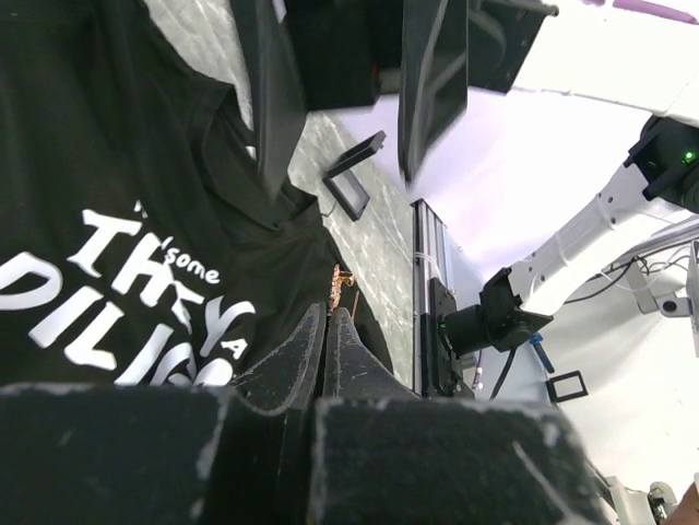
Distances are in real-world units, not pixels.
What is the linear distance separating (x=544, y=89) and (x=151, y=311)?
0.306 metres

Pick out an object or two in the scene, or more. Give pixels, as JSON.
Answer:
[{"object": "brooch", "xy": [341, 280]}]

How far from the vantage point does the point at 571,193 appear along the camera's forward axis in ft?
2.534

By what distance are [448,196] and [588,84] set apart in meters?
0.505

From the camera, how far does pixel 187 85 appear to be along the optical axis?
1.247 ft

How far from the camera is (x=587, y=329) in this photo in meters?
1.123

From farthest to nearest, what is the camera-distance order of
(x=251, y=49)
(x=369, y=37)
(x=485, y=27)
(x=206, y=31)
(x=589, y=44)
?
(x=206, y=31), (x=589, y=44), (x=485, y=27), (x=369, y=37), (x=251, y=49)

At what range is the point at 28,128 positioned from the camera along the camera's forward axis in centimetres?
25.3

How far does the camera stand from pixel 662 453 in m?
1.323

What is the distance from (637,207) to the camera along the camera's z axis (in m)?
0.396

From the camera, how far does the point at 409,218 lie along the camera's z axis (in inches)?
28.65

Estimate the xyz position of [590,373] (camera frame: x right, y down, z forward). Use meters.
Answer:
(0.693, 0.309, 1.212)

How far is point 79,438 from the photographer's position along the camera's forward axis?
0.032 meters

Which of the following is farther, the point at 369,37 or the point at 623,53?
the point at 623,53

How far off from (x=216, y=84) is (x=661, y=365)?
1.333 metres

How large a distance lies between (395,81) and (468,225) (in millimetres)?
658

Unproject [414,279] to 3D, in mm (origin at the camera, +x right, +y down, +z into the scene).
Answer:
(100, 21, 642)
